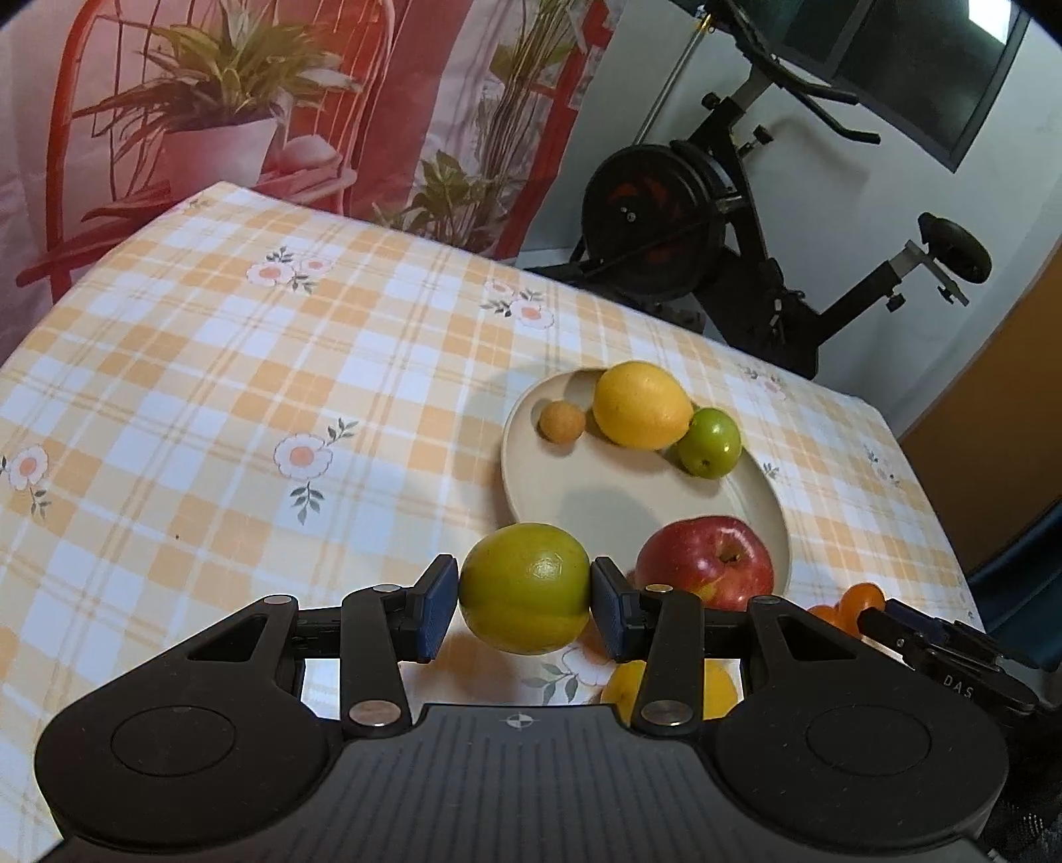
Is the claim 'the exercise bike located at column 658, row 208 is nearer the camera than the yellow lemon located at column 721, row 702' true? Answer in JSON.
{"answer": "no"}
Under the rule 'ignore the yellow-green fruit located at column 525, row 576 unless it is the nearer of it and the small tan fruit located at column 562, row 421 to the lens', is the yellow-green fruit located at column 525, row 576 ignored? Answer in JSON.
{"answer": "no"}
